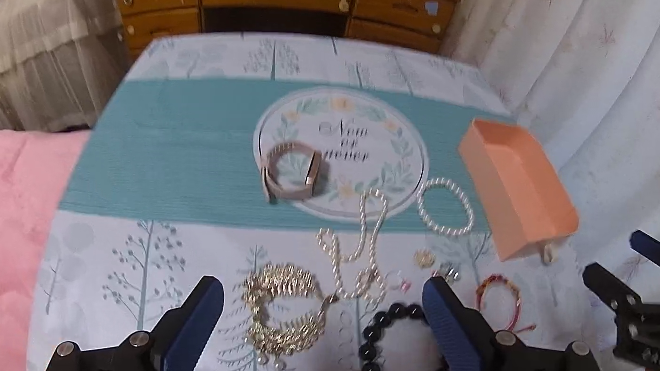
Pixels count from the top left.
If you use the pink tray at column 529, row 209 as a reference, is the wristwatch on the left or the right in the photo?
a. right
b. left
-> b
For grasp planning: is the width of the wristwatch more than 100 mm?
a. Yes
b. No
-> b
